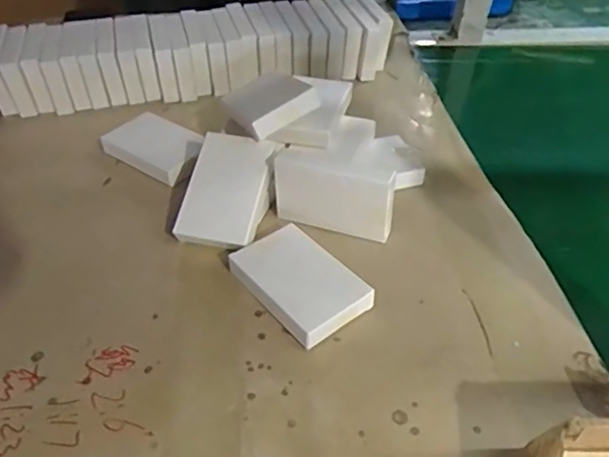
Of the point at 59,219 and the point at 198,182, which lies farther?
the point at 59,219

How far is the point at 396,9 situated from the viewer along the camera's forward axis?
35.96 inches

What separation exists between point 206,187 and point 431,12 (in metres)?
0.609

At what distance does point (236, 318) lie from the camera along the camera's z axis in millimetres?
465

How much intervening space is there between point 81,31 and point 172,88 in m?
0.134

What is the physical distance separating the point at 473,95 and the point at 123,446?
0.725 metres

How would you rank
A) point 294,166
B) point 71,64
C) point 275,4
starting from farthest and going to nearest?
point 275,4 > point 71,64 > point 294,166

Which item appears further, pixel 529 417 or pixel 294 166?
pixel 294 166

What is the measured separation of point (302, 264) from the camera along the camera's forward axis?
48.6 cm

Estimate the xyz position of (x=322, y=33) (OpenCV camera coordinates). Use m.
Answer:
(0.023, -0.250, 0.716)

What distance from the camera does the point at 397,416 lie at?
39.6 centimetres

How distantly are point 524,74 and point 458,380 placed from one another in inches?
23.43

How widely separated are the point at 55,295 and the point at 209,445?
20.5 cm

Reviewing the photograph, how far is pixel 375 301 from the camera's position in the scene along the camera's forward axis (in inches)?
18.59

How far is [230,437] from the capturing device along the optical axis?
15.08 inches

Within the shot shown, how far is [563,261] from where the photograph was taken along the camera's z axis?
2.003 ft

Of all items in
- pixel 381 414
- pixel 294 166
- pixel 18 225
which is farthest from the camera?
pixel 18 225

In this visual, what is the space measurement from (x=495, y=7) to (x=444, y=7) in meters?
0.082

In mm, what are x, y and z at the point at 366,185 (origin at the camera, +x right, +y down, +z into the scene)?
(57, -39, 508)

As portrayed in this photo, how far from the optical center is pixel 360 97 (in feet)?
2.404

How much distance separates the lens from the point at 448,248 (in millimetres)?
523

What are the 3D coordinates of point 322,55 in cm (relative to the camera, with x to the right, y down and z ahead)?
(2.4, -22.7, 72.9)

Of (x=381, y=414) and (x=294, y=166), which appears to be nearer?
(x=381, y=414)
